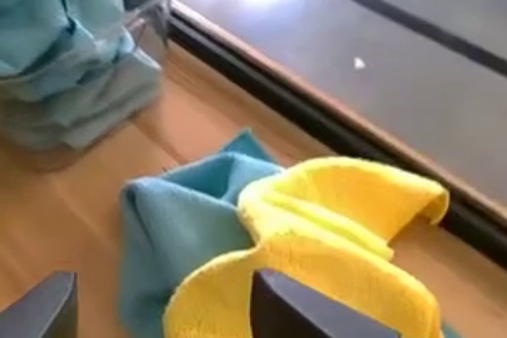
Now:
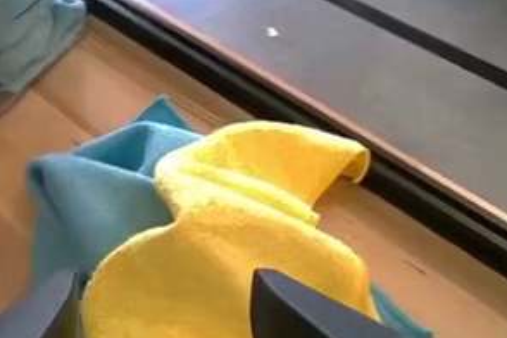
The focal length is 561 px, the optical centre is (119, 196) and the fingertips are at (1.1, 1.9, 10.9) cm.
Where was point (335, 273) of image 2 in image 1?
[406, 307]
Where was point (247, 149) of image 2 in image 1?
[325, 183]
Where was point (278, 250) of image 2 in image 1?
[350, 281]
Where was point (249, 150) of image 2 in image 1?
[327, 185]
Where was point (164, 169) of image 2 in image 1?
[247, 198]
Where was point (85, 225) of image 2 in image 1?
[171, 245]
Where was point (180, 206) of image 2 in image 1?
[260, 233]
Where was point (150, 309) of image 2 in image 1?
[227, 325]
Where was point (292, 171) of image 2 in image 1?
[369, 207]
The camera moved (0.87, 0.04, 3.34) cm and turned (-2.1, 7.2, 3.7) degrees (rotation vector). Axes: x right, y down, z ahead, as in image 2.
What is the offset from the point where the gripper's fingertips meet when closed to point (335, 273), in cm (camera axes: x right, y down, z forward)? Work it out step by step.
Match in image 1: (406, 307)
Lens distortion: small
Corrected for the turn = (406, 307) rotated by (2.1, -7.2, -3.7) degrees = (326, 265)
Disparity in x = 326 - 335 = -9 px, too small to triangulate
Estimated depth ~ 27.5 cm
Right of the camera = (x - centre x) * depth / focal length = (335 - 119) * 27.5 / 561 = 10.6 cm
Down from the camera = (y - centre y) * depth / focal length = (273 - 196) * 27.5 / 561 = 3.8 cm
From the fingertips = (right, down, depth) - fingertips = (10.6, 3.8, 27.5) - (1.1, 1.9, 10.9) = (9.5, 1.9, 16.6) cm
Between the fingers? no
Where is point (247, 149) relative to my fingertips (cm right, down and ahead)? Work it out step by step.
Match in image 1: (325, 183)
Lens distortion: small
Corrected for the turn = (325, 183) rotated by (2.1, -7.2, -3.7) degrees = (247, 153)
Disparity in y = 153 - 149 = 4 px, too small to triangulate
Estimated depth ~ 34.6 cm
Right of the camera = (x - centre x) * depth / focal length = (247 - 119) * 34.6 / 561 = 7.9 cm
Down from the camera = (y - centre y) * depth / focal length = (149 - 196) * 34.6 / 561 = -2.9 cm
From the fingertips = (right, down, depth) - fingertips = (7.9, -2.9, 34.6) - (1.1, 1.9, 10.9) = (6.8, -4.8, 23.7) cm
Between the fingers? no
